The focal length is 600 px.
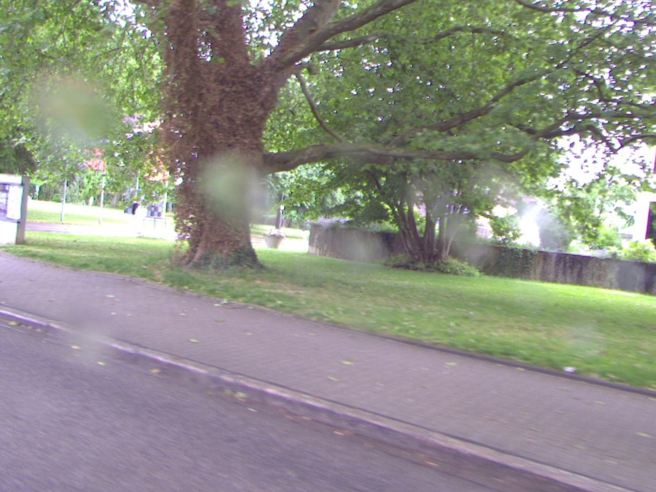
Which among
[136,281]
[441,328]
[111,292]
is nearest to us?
[441,328]

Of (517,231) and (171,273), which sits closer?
(171,273)

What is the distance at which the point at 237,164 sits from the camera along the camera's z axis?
1291cm

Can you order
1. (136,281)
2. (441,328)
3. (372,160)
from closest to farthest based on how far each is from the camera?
1. (441,328)
2. (136,281)
3. (372,160)

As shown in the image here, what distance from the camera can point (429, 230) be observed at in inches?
1029

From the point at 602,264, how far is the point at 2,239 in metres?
21.0

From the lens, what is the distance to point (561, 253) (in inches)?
975

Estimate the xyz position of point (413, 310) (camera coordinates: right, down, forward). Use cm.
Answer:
(154, 111, 1065)

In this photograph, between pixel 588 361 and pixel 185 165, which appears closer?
pixel 588 361

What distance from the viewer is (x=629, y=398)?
20.4ft

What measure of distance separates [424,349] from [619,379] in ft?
8.01

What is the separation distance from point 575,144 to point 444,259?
11.0 meters

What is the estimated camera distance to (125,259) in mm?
15004

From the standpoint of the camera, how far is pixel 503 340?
8225mm

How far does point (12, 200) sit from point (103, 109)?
6410 mm

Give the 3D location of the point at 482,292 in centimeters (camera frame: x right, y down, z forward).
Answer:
(437, 126, 1661)

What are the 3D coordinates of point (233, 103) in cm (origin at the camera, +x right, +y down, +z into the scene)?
(-199, -294, 1318)

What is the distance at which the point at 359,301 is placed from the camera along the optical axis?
11.3 metres

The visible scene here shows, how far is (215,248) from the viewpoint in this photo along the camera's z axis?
13.3m

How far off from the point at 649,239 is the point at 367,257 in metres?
13.7

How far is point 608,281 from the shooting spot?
23591mm

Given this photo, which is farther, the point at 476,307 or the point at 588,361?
the point at 476,307

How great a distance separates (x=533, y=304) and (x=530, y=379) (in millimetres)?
8394
